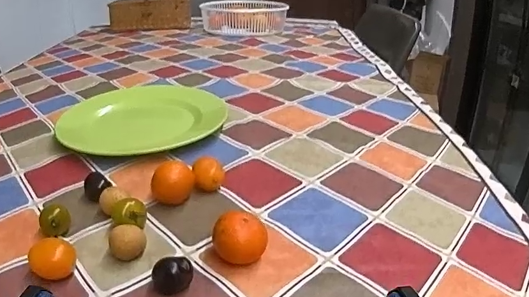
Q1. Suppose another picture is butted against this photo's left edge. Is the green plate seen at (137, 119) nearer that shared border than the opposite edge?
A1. Yes.

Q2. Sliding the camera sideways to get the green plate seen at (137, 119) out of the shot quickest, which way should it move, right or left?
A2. Right.

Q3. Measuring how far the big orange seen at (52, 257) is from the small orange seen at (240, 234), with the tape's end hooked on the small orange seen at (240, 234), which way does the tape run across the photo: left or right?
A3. Left.

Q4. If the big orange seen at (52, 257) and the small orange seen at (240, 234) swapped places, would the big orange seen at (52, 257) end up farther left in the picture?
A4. No.

